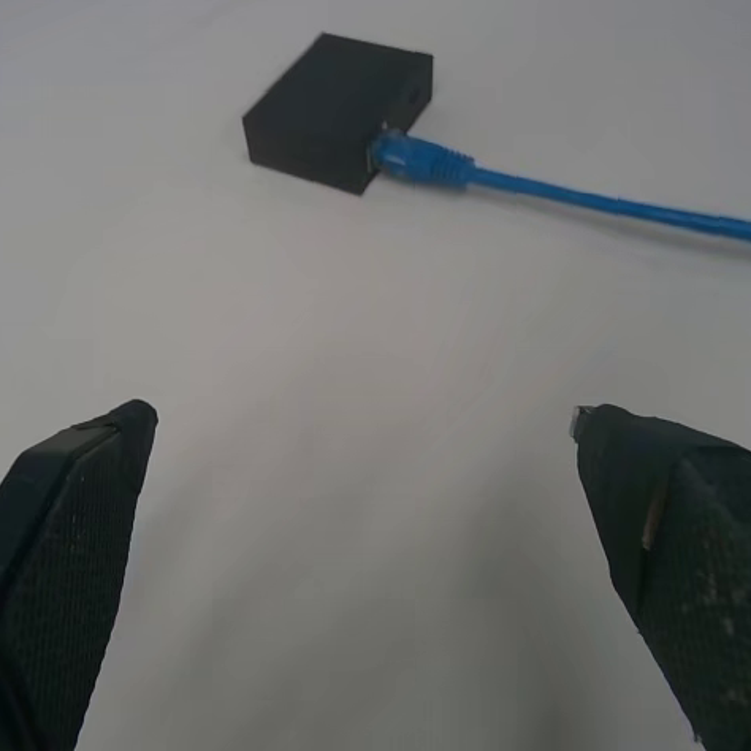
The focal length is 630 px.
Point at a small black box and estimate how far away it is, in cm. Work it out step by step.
Pixel: (350, 89)
Endpoints: (271, 87), (406, 128)
Span in pixels = √((406 - 271)² + (128 - 87)²) = 141 px
Real span ≈ 5.1 cm
Depth = focal length · real span / span in pixels = 630 · 5.1 / 141 = 22.8 cm
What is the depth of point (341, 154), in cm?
20.6
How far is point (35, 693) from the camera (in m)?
0.062
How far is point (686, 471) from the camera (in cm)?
7.0
